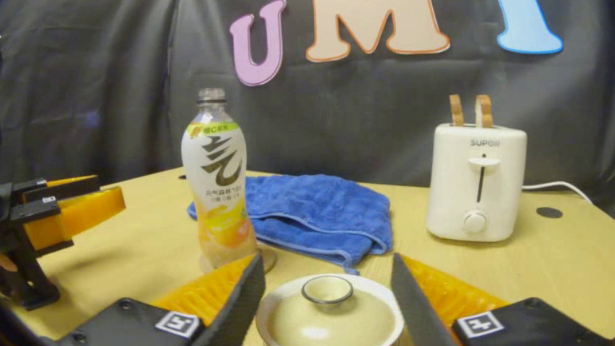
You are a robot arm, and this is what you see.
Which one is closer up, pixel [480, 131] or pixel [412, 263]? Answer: pixel [412, 263]
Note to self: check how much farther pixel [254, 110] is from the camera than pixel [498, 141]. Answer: about 623 millimetres
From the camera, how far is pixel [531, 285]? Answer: about 182 millimetres
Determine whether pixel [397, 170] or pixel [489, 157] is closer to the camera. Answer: pixel [489, 157]
